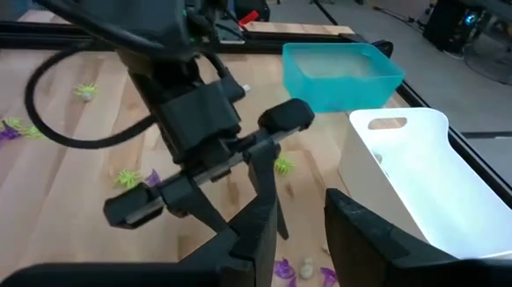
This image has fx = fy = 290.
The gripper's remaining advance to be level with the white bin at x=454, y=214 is 20 cm.
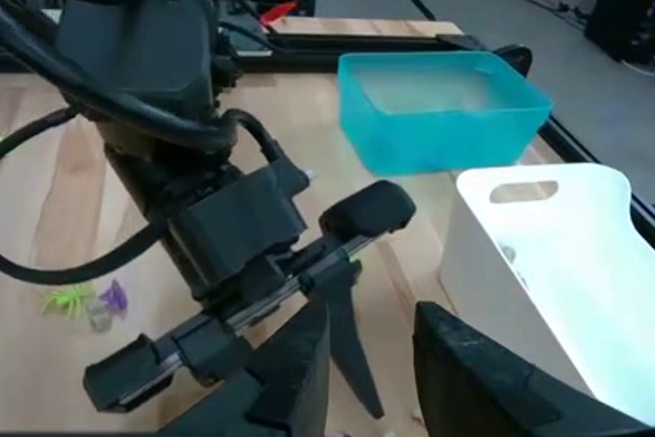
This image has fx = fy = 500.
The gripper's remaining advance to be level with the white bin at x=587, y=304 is 24 cm.
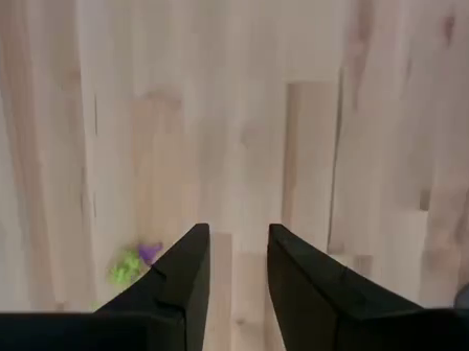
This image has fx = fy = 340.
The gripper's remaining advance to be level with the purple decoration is 19 cm.
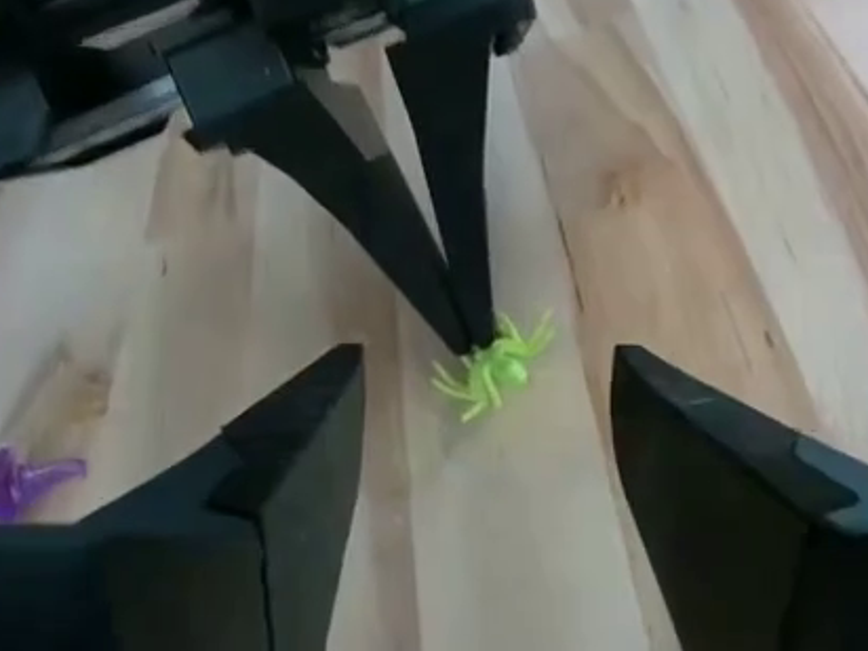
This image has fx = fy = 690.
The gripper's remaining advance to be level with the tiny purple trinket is 6 cm.
